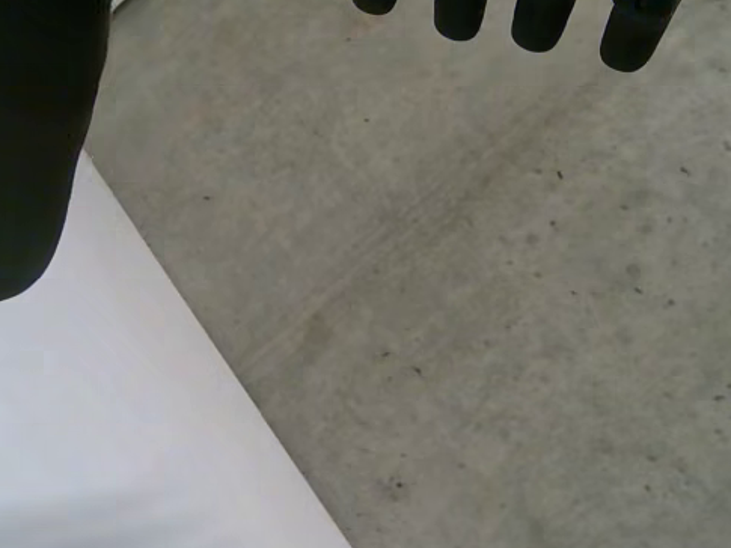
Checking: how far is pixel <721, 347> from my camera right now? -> 57.4 centimeters.
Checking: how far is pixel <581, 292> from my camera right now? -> 61.8 centimeters.
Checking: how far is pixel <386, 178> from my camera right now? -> 70.4 centimeters.
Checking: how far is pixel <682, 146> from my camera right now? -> 62.5 centimeters.
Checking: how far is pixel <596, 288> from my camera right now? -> 61.5 centimeters.
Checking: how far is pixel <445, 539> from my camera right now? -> 59.7 centimeters.
